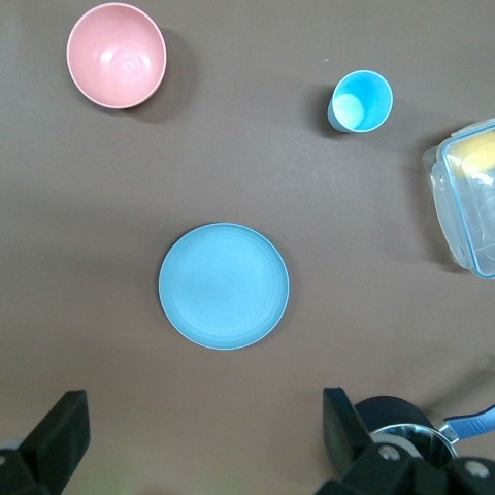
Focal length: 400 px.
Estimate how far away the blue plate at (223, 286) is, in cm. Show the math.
Real size ≈ 20.0 cm
Edge pixels: (159, 286), (288, 286)
Size in pixels = 288 - 159 = 129 px
Distance = focal length · real size / size in pixels = 400 · 20.0 / 129 = 62.0 cm
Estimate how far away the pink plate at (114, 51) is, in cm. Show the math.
Real size ≈ 13.4 cm
Edge pixels: (67, 55), (166, 55)
Size in pixels = 166 - 67 = 99 px
Distance = focal length · real size / size in pixels = 400 · 13.4 / 99 = 54.1 cm
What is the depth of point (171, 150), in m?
0.60
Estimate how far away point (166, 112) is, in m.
0.59
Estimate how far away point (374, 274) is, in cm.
62.1
